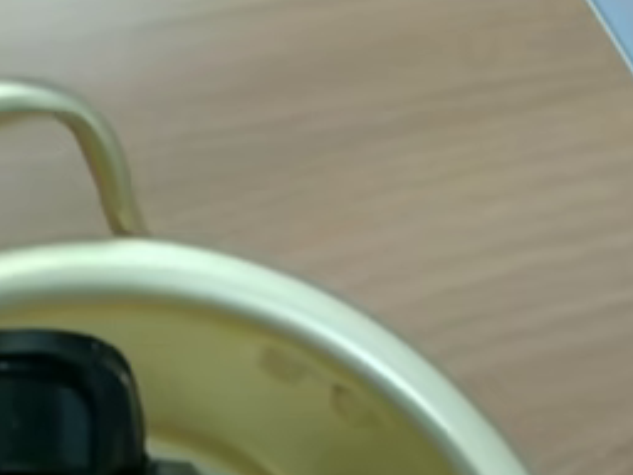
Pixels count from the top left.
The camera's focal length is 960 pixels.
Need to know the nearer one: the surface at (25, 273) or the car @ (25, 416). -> The car @ (25, 416).
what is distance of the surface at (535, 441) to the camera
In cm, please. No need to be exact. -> Roughly 26 centimeters.
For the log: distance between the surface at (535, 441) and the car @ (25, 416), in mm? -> About 185 millimeters apart.
